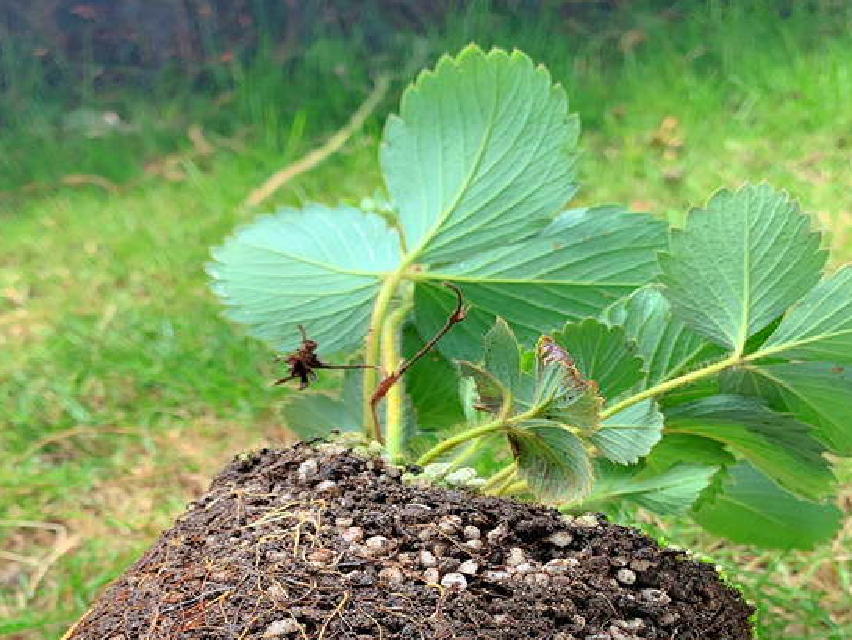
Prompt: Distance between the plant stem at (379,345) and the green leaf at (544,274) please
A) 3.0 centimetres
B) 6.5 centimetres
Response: A

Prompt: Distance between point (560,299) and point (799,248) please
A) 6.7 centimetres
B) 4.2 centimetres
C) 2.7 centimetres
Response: B

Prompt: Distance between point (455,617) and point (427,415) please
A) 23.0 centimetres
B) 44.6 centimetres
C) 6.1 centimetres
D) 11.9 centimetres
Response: C

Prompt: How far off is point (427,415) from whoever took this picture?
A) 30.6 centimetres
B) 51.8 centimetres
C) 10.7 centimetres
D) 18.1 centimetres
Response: A

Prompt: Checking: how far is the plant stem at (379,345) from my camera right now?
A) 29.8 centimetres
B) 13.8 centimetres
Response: A

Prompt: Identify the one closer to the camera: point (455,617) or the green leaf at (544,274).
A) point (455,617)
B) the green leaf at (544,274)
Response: A

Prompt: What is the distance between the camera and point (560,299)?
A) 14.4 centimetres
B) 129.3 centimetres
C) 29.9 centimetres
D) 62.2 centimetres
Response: C

